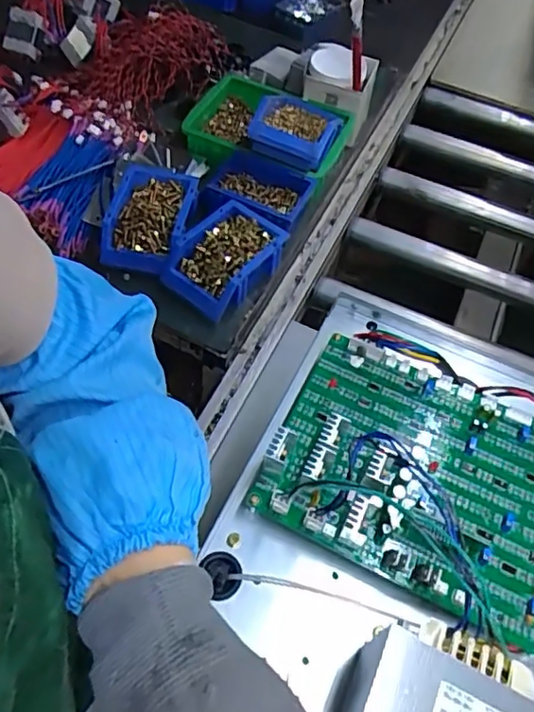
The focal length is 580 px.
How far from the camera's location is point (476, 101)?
1.112 meters

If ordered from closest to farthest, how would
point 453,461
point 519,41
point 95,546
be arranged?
point 95,546
point 453,461
point 519,41

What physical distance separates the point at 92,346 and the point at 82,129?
0.701m

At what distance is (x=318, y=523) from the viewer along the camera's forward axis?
1.319ft

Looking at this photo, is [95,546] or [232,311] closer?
[95,546]

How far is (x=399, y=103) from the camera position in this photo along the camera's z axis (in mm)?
1071

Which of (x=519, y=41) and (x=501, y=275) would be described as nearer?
(x=501, y=275)

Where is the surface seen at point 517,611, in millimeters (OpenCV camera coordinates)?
(159, 161, 386)

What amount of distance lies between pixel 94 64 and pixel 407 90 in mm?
591

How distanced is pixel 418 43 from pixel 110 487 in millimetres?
1238

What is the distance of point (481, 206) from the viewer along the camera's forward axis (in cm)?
97.9

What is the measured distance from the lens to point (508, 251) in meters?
1.041

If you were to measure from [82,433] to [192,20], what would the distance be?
0.915m

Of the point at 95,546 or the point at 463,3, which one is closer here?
the point at 95,546

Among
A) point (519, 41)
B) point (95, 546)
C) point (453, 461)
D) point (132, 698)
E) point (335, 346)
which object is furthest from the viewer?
point (519, 41)

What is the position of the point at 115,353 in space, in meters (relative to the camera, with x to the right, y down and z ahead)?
(-0.086, -0.002, 0.333)

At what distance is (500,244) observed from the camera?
103.7cm

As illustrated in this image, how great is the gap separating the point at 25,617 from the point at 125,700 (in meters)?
0.052

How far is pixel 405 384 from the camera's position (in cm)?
47.1

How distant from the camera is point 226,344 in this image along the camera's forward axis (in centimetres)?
76.8

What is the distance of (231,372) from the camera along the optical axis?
2.536 feet

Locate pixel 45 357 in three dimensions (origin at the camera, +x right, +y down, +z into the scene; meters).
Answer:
(-0.120, 0.001, 0.318)

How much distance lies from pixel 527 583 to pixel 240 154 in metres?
0.682
